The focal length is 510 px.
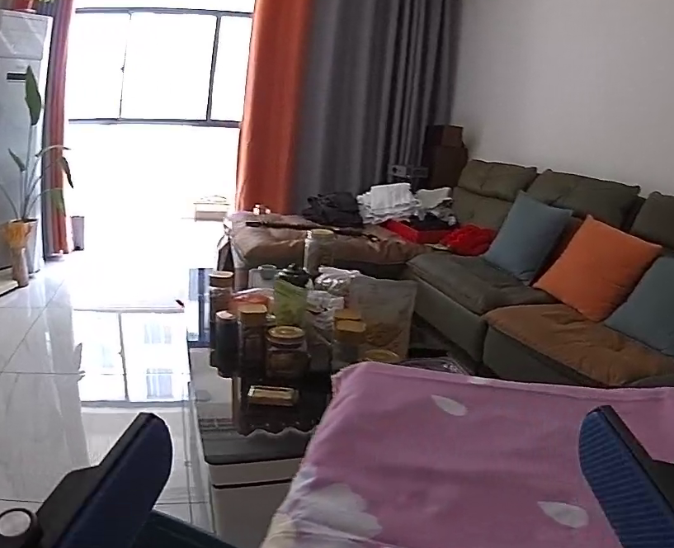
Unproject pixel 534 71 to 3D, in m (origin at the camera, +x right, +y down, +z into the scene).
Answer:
(1.249, -1.302, 2.888)

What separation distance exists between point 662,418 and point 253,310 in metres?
0.929

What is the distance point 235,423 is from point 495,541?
767mm

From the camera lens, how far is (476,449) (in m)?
0.390

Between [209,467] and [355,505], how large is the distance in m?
0.604

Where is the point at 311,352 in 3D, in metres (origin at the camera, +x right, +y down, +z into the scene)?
(-0.059, 0.180, 1.153)

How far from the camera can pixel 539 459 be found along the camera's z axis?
1.231 feet

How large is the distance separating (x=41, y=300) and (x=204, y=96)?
2.142m

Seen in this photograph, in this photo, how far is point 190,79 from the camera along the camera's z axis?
3.820m

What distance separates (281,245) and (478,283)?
2.996ft

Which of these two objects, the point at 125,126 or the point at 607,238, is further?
the point at 125,126

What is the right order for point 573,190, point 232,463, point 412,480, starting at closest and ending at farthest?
point 412,480, point 232,463, point 573,190

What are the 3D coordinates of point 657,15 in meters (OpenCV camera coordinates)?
(1.560, -1.292, 1.902)

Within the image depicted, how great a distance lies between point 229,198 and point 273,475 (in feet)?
11.270

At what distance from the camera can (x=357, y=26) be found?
11.789 ft

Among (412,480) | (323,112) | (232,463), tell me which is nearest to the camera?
(412,480)

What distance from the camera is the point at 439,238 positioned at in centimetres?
273.4

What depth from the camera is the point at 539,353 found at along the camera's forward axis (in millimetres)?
1503

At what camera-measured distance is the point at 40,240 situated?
3.141 m

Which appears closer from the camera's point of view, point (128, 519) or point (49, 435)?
point (128, 519)

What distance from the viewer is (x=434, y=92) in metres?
3.883

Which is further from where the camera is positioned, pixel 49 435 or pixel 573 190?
pixel 573 190

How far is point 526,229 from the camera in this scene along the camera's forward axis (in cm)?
225.7
